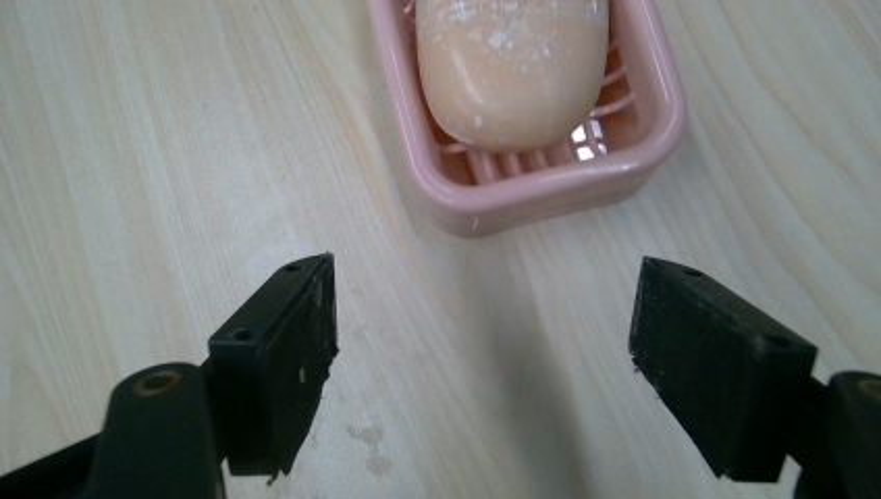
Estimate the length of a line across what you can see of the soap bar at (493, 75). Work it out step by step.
Physical size ≈ 5.2 cm
Edge pixels: (420, 75), (601, 75)
Size in the image = 601 - 420 = 181 px
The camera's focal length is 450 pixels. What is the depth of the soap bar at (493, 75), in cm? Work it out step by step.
Depth = focal length × physical size / size in the image = 450 × 5.2 / 181 = 12.9 cm
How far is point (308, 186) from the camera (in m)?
0.170
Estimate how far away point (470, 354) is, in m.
0.157
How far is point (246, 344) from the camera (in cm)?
6.4
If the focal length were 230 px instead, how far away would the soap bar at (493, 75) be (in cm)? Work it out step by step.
Depth = focal length × physical size / size in the image = 230 × 5.2 / 181 = 6.6 cm
